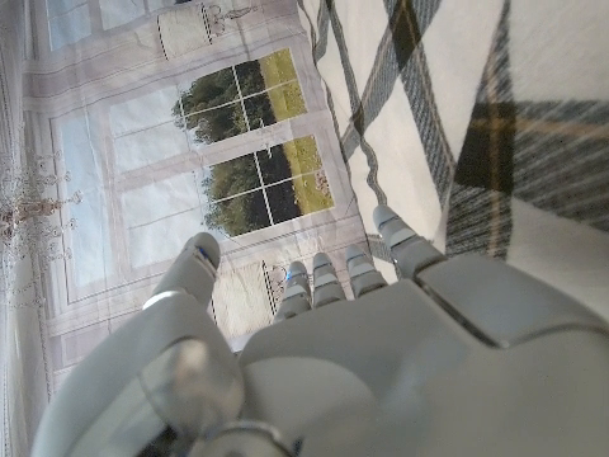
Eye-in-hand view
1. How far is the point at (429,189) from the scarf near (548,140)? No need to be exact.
Roughly 13 centimetres in a straight line.
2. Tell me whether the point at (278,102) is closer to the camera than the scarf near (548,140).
Nope.
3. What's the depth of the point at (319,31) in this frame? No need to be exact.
The point at (319,31) sits about 48 centimetres away.
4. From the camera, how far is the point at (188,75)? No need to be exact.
Close to 62 centimetres.
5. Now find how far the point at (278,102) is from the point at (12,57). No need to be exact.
~67 centimetres
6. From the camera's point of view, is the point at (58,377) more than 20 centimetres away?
Yep.
